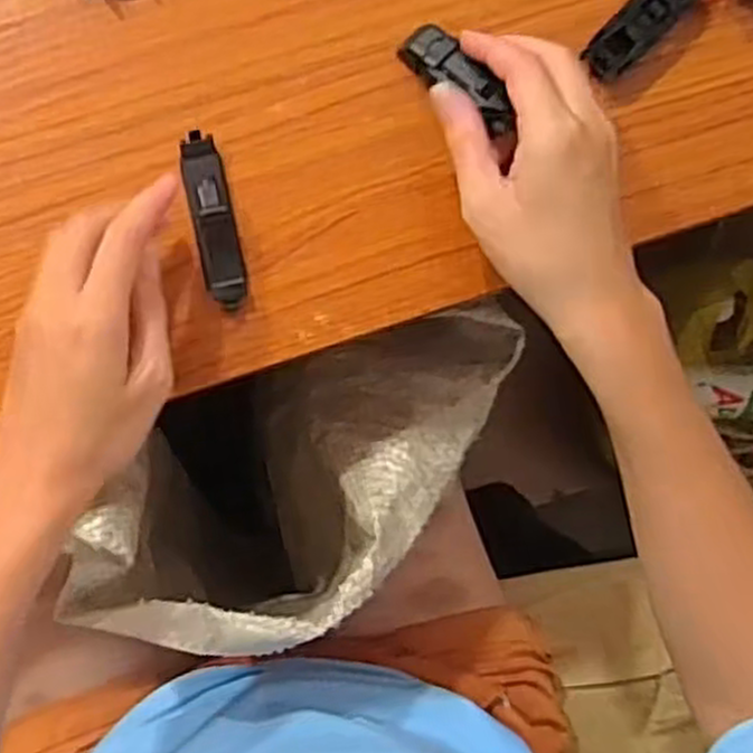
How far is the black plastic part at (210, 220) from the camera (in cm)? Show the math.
Edge pixels: (194, 130), (233, 312)
Actual span ≈ 8.5 cm
Apparent span = √((233 - 194)² + (312 - 130)²) = 186 px
Focal length ≈ 900 px
Distance from the camera = focal length · actual span / apparent span = 900 · 8.5 / 186 = 41.1 cm
